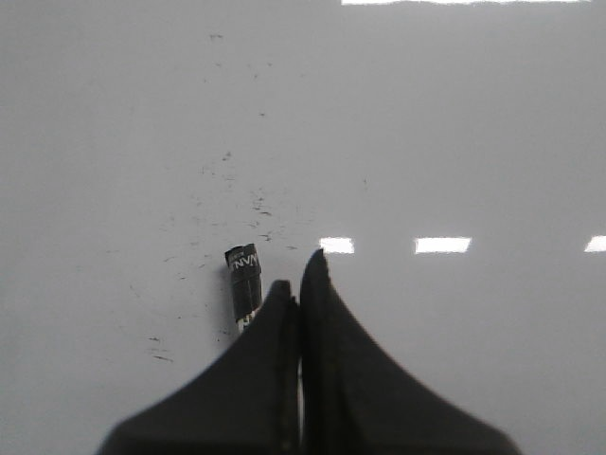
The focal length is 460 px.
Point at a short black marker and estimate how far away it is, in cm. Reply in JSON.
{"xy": [244, 275], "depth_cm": 30.0}
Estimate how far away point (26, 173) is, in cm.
33.9
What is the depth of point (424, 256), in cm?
33.6
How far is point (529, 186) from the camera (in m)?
0.35
